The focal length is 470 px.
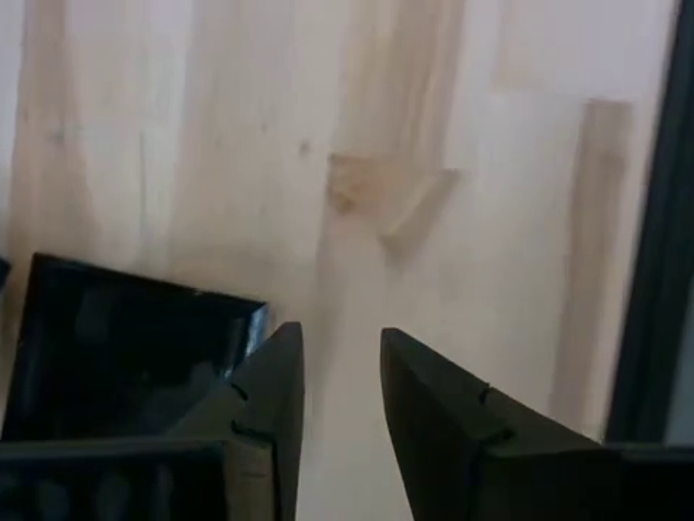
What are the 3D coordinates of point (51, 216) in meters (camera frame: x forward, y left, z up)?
(0.139, 0.093, 0.014)

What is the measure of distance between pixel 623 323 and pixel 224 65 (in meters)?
0.158

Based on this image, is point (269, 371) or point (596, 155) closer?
point (269, 371)

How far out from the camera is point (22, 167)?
0.447ft

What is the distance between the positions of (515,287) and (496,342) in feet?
0.065

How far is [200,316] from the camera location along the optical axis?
140 millimetres

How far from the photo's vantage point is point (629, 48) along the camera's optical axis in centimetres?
16.1

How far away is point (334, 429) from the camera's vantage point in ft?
0.519

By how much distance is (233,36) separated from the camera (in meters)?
0.143

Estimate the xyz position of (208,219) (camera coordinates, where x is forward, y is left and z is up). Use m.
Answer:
(0.146, 0.044, 0.013)

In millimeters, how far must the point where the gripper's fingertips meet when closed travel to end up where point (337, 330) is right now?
46

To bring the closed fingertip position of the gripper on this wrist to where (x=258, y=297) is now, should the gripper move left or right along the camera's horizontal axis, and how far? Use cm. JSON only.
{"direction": "left", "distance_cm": 2.9}

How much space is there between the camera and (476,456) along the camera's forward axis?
0.062m

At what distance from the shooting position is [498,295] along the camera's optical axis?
163 mm

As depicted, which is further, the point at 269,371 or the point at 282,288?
the point at 282,288

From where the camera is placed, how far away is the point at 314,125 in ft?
0.489

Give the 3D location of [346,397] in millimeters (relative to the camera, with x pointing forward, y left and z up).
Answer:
(158, 1, -46)

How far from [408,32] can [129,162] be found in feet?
0.319

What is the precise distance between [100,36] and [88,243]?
2.51 inches

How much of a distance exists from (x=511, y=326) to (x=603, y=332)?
3.2 centimetres

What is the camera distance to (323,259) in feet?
0.500

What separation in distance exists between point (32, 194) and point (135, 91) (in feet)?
0.149

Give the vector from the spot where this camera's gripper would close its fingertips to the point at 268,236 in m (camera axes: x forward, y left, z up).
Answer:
(0.040, 0.026, 0.028)

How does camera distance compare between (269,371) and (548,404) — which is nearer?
(269,371)

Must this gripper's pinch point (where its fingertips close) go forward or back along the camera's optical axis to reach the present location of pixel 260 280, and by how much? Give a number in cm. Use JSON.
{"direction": "forward", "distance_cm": 4.0}
